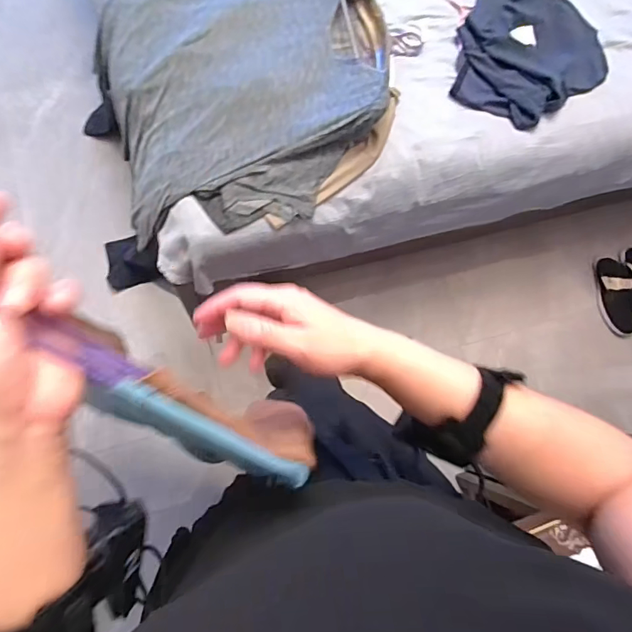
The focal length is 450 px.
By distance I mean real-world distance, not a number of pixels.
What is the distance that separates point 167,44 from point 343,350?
2.635ft

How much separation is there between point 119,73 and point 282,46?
36.3 cm

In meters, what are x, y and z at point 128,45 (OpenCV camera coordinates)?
(-0.382, -0.550, 0.875)

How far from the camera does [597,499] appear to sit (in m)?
0.31

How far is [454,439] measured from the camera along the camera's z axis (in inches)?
14.12

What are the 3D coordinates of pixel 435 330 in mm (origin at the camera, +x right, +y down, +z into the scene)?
(402, 48, 1549)

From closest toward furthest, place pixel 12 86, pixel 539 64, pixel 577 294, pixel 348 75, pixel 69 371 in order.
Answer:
pixel 69 371 → pixel 348 75 → pixel 539 64 → pixel 12 86 → pixel 577 294

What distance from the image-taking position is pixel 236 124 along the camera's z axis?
2.712 ft

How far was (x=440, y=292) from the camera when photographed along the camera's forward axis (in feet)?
5.01

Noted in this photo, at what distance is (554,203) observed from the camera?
119.6 cm

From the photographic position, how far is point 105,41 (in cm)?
94.5

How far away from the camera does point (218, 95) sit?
81.7 centimetres

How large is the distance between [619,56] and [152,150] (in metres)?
1.07

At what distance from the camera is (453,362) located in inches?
14.03

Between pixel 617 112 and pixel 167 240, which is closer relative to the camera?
pixel 167 240

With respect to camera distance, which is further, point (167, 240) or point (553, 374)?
point (553, 374)

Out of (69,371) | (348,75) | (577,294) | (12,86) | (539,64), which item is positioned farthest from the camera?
(577,294)

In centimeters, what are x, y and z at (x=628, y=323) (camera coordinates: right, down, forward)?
(104.3, 2.4, 157.1)

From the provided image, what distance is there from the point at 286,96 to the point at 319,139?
10.6 cm

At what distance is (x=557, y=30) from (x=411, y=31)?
0.32 metres

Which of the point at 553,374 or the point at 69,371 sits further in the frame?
the point at 553,374

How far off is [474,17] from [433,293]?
2.648ft

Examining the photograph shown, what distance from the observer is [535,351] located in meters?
1.58
